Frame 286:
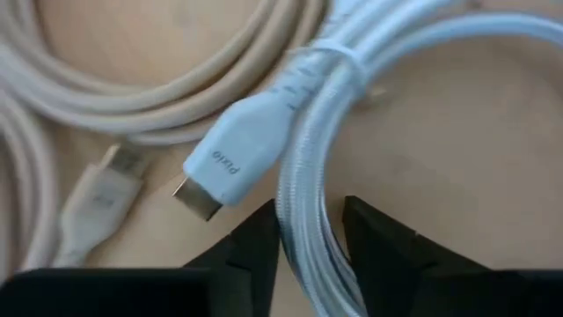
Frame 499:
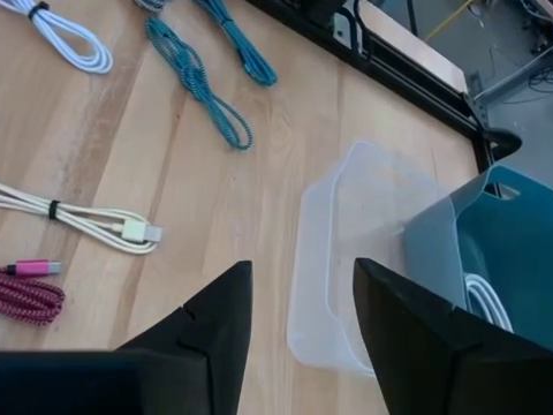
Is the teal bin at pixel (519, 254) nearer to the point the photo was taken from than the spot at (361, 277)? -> No
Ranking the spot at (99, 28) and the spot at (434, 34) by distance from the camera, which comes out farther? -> The spot at (434, 34)
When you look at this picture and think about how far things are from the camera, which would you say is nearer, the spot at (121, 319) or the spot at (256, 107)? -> The spot at (121, 319)
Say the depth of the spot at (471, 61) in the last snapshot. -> 3.204 metres
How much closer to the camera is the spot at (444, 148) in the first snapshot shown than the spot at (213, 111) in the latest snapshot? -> 0.249 metres
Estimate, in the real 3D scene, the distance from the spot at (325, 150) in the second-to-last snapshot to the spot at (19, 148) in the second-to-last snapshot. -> 0.122 metres
